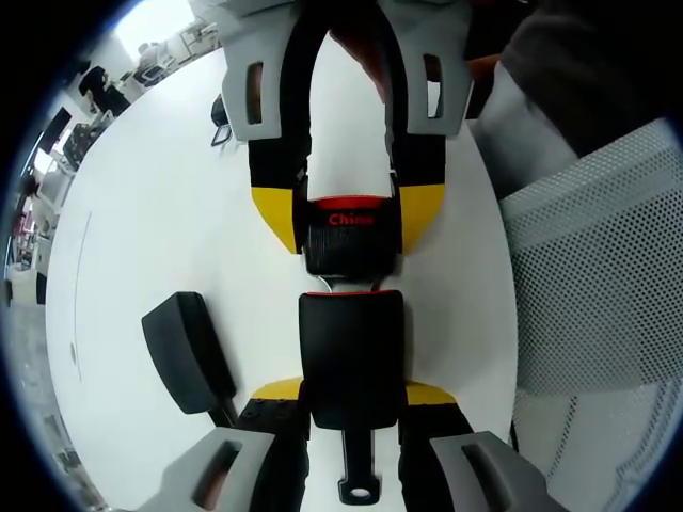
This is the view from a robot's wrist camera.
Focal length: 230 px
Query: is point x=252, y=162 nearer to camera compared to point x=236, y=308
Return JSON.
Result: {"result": true}
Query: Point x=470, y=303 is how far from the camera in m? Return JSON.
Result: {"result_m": 0.130}
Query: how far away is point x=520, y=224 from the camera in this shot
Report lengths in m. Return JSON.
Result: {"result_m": 0.136}
